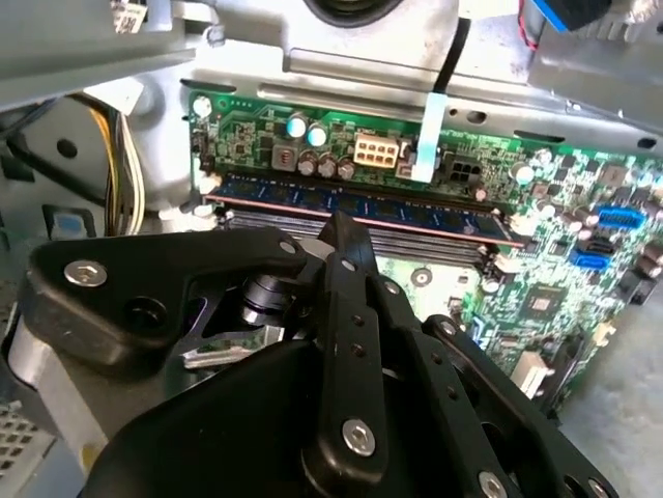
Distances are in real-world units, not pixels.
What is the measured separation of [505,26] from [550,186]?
2.99 inches

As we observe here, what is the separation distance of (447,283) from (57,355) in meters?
0.194

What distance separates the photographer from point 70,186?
21.0 centimetres

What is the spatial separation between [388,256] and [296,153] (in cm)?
7.1

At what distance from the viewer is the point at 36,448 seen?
0.126 metres

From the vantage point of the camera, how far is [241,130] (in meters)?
0.187

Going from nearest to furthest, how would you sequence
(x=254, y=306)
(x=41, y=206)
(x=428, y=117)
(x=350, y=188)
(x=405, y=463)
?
(x=405, y=463) → (x=254, y=306) → (x=428, y=117) → (x=350, y=188) → (x=41, y=206)

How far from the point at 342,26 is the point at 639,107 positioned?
11.4cm

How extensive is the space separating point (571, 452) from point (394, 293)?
2.22 inches

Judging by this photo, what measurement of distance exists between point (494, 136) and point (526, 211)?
0.144 feet

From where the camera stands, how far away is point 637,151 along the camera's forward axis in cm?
19.7

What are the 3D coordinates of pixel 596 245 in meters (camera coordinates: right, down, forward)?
(0.134, -0.002, 0.205)

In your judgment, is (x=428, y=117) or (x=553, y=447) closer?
(x=553, y=447)

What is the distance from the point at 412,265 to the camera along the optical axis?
221 mm

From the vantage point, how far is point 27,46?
8.5 centimetres

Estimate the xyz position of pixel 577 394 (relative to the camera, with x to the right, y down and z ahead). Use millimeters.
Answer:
(161, 95, 265)

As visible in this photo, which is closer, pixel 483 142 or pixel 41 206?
pixel 483 142

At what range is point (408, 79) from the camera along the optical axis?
0.617 ft

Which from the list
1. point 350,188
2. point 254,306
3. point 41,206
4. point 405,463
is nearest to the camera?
point 405,463

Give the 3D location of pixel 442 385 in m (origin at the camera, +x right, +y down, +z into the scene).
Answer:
(0.022, 0.027, 0.082)

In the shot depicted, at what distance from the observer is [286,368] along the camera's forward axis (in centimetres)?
7.8

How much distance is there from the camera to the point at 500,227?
183mm

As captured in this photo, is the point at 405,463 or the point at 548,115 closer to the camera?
the point at 405,463
